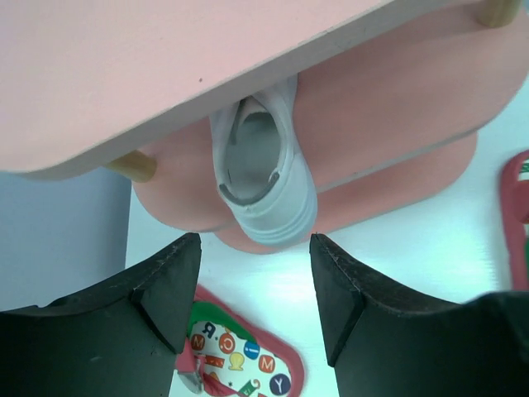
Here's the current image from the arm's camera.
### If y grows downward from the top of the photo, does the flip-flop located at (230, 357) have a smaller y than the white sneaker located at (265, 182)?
no

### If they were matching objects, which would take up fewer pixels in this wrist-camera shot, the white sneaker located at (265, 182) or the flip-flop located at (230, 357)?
the flip-flop

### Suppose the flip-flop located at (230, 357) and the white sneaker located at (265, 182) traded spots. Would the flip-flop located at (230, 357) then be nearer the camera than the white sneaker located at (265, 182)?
yes

